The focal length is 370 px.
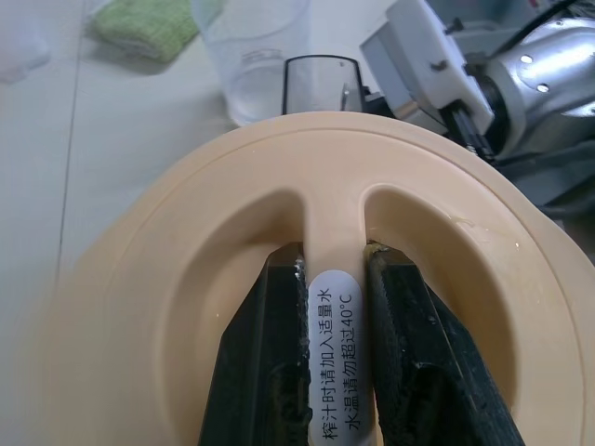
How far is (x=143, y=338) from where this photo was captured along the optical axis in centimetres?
8.4

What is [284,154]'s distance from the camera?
0.106m

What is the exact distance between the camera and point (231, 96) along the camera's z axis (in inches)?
13.97

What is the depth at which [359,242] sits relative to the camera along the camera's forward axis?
91 mm

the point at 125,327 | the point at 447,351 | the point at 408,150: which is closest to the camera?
the point at 447,351

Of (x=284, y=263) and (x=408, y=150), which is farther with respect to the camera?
(x=408, y=150)

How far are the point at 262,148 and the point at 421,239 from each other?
5.3 cm

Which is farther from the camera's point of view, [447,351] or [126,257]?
[126,257]

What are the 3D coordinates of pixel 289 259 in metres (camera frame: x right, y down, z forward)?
(-0.002, 0.008, 0.082)

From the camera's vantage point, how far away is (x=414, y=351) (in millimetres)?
60

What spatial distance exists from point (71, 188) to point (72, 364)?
307mm

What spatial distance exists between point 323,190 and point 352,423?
5.6 cm

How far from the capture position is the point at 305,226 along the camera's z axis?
9.5 cm

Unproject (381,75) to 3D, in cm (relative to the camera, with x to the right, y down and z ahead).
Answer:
(3.4, -6.1, 15.1)

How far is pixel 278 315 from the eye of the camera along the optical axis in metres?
0.065

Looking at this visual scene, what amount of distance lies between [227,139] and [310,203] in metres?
0.034

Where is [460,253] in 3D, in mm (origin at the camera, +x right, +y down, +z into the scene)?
(44, 8, 99)

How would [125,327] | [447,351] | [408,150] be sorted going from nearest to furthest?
[447,351] → [125,327] → [408,150]

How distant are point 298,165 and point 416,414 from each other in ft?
0.221

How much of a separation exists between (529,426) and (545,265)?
3.9cm

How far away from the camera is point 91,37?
1.372 ft

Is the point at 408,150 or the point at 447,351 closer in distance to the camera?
the point at 447,351

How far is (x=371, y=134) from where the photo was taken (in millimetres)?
110
